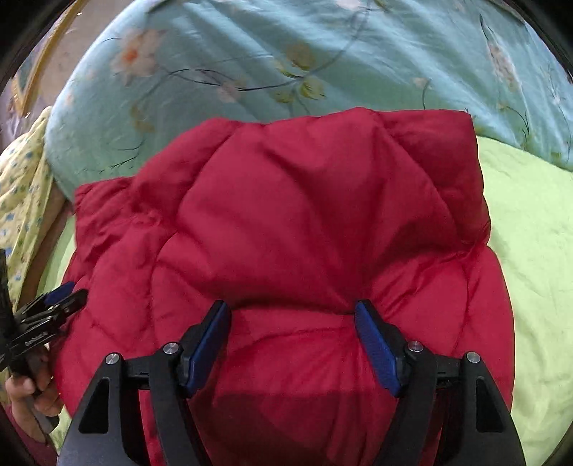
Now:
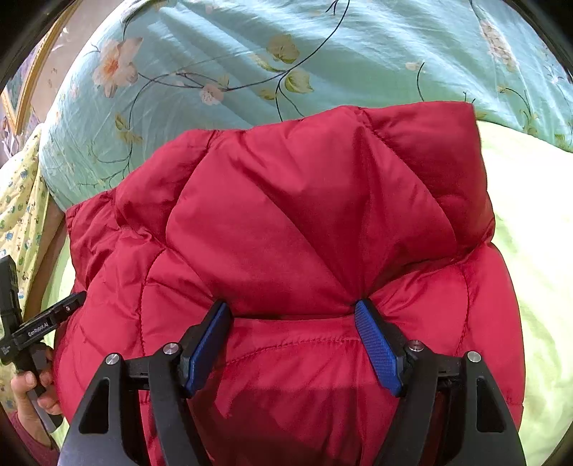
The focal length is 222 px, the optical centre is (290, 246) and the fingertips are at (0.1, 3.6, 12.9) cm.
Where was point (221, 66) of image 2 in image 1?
[240, 66]
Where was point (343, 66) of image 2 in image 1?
[355, 77]
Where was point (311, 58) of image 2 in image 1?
[326, 67]
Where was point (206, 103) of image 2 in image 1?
[223, 101]
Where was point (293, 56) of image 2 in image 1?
[309, 64]
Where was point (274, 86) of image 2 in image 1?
[290, 90]
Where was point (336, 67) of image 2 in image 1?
[348, 77]
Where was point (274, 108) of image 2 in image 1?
[287, 112]
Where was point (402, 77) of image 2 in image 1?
[409, 92]
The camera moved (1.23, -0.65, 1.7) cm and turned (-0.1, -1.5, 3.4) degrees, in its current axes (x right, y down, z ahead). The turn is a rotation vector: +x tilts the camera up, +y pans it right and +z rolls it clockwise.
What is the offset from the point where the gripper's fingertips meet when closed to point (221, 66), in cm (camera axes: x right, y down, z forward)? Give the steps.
In image 1: (240, 66)
Lens distortion: too large to triangulate
Depth by eye ~ 18.6 cm
Right of the camera ~ -8.1 cm
Down from the camera ~ -21.1 cm
Offset = (right, down, depth) - fingertips = (-8.1, -21.1, 18.6) - (0.1, 3.6, 12.9) = (-8.2, -24.7, 5.7) cm
Between the fingers? no
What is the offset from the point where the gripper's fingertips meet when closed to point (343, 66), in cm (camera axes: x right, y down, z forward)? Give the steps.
In image 1: (355, 77)
Lens distortion: too large to triangulate
Depth by eye ~ 17.8 cm
Right of the camera ~ 5.8 cm
Down from the camera ~ -19.7 cm
Offset = (right, down, depth) - fingertips = (5.8, -19.7, 17.8) - (0.1, 3.6, 12.9) = (5.7, -23.3, 4.9) cm
Between the fingers? no
